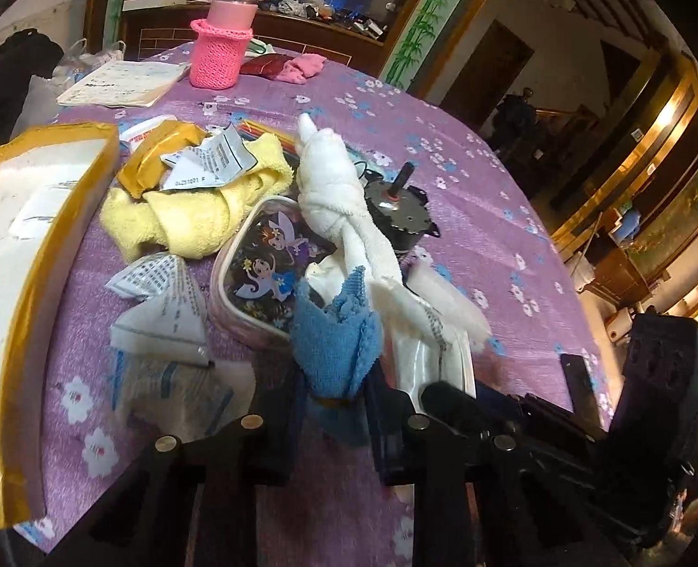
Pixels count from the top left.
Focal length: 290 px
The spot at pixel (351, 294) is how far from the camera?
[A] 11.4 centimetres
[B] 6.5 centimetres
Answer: A
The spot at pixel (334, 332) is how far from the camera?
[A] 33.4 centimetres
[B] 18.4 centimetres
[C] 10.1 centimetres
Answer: C
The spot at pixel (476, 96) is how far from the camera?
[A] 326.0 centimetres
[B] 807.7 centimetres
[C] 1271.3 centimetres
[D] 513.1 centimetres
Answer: A
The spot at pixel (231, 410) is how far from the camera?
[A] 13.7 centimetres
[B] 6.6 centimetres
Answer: A
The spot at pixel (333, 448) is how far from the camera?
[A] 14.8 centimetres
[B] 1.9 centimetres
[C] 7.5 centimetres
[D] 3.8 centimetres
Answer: A
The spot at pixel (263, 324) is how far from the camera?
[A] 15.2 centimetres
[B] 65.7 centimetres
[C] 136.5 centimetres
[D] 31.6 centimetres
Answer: A
